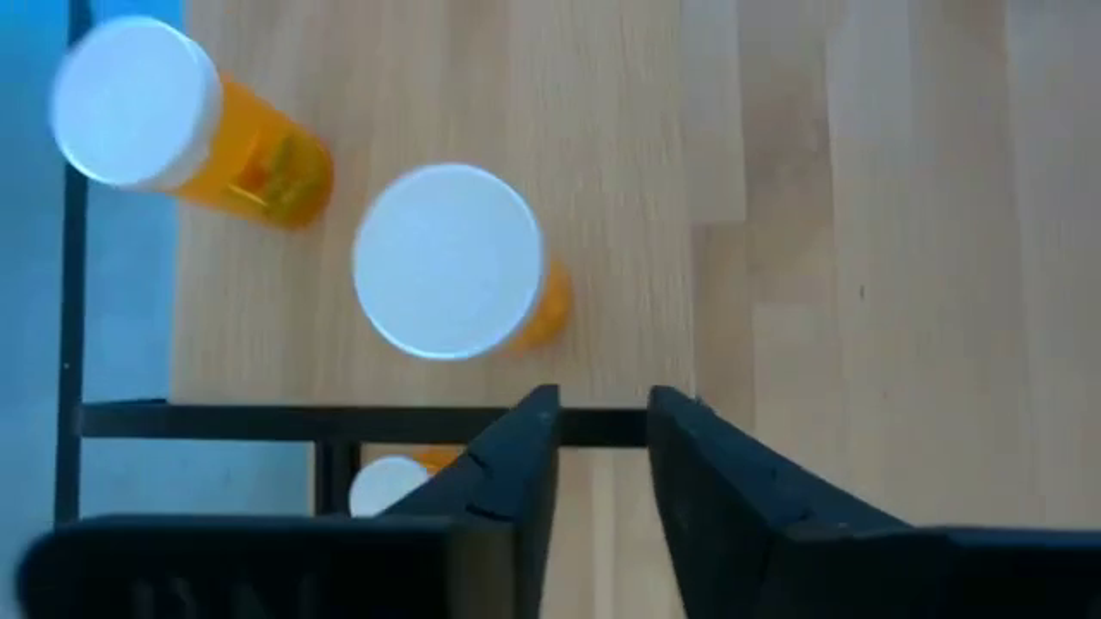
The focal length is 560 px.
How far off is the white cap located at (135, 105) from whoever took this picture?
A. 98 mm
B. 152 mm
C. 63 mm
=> B. 152 mm
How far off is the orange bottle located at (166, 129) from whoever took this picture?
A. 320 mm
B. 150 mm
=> B. 150 mm
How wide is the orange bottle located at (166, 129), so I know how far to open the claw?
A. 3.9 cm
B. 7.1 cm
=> A. 3.9 cm
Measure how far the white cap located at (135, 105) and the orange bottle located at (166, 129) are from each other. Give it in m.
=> 0.012 m
